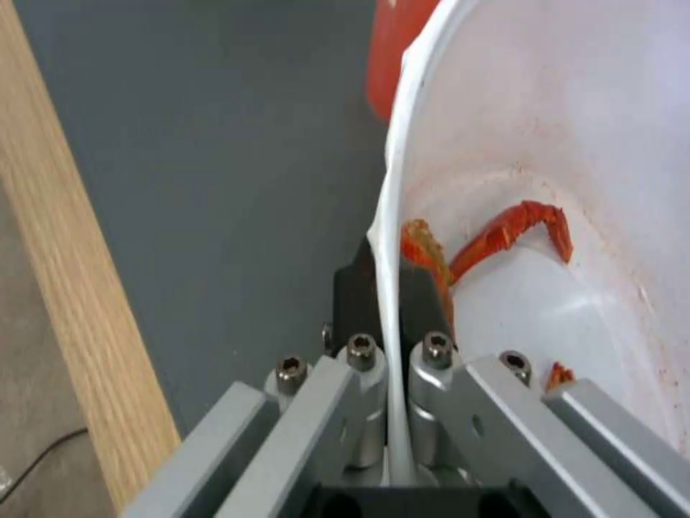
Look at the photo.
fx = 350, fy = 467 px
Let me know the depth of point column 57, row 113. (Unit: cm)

~22.4 cm.

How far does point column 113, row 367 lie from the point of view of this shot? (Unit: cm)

~18.3 cm.

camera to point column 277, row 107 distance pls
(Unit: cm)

~25.4 cm.

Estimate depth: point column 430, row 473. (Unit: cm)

~10.0 cm.

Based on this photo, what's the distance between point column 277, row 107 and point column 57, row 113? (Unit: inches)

~5.5 in.

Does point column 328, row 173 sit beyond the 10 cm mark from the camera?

Yes.

